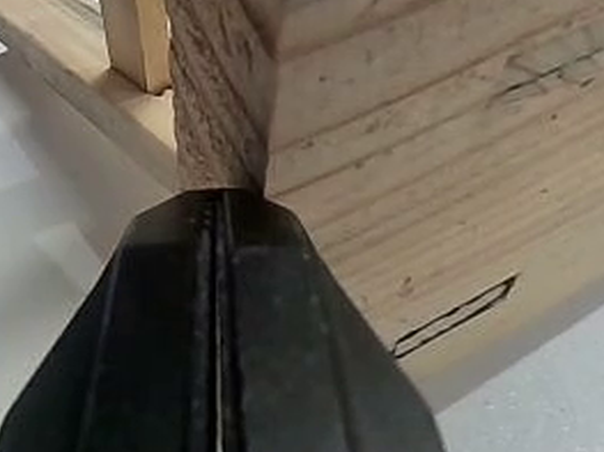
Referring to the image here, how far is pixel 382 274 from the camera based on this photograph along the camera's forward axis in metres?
0.128

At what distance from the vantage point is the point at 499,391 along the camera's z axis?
0.206 meters

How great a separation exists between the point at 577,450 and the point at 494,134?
0.119 m

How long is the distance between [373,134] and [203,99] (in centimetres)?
2.4

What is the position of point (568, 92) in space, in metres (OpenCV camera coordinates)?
(0.041, -0.021, 0.114)

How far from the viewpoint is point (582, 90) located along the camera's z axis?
0.381 feet

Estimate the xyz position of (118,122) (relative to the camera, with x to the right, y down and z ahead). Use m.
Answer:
(-0.061, -0.034, 0.225)

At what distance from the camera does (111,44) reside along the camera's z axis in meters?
0.220

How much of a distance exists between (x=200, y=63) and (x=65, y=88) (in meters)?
0.182

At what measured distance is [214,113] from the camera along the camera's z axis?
95mm

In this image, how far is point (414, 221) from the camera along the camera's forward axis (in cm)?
12.0

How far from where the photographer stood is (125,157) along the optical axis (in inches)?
10.19

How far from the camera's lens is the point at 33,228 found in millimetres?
239

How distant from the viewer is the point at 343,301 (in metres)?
0.071

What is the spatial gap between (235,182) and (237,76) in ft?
0.065

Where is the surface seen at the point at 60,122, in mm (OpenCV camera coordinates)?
(-98, -42, 270)
